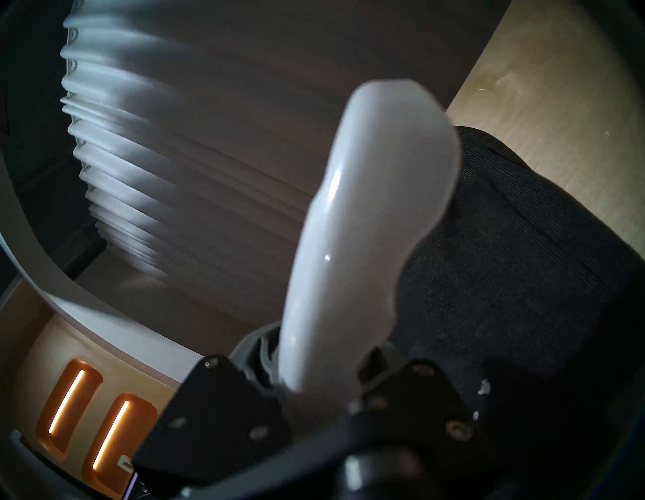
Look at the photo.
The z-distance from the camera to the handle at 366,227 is 6.5 centimetres.
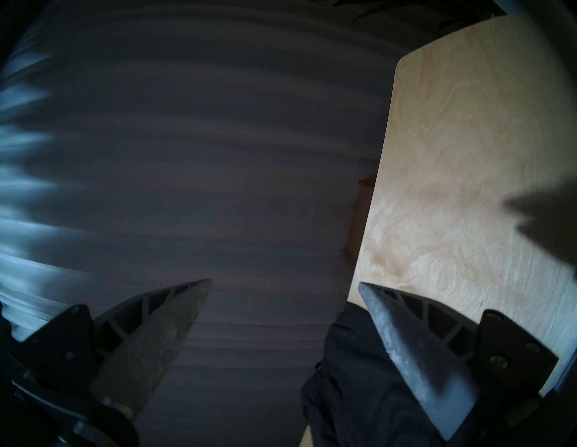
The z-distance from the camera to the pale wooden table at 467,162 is 20.0 centimetres.
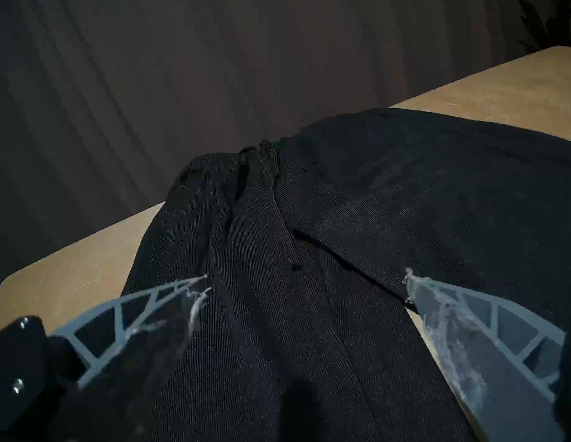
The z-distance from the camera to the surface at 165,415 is 18.7 centimetres.
